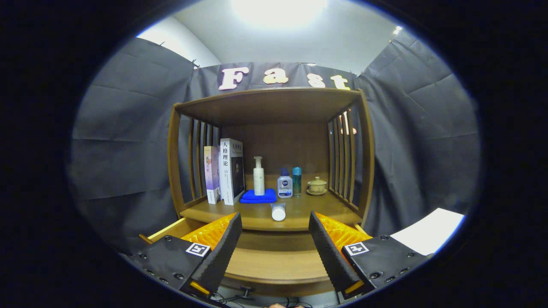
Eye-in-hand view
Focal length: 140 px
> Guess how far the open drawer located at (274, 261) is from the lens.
28.0 centimeters
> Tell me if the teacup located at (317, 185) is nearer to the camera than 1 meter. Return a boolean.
True
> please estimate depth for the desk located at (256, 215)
38.2 centimeters
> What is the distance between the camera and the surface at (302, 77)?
112.6 centimeters
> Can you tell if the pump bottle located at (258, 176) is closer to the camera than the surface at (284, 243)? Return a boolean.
False
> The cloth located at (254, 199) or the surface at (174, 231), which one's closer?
The surface at (174, 231)
